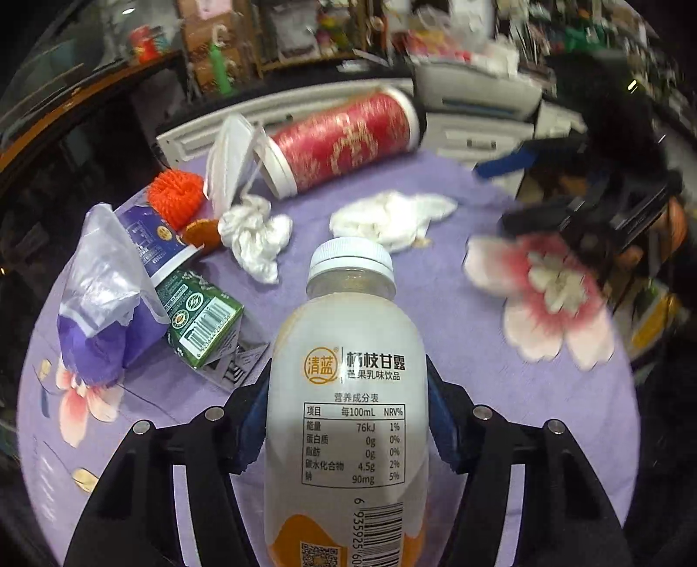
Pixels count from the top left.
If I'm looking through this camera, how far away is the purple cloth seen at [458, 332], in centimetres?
About 15.5 centimetres from the camera.
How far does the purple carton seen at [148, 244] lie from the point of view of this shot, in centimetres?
14.1 centimetres from the camera.
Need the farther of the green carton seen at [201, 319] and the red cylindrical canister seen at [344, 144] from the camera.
It's the red cylindrical canister.
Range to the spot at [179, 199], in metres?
Estimated at 0.224 metres.
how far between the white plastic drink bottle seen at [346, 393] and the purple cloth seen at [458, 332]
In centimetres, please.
Looks like 11.3 centimetres.
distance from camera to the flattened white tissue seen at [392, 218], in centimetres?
It's about 19.6 centimetres away.
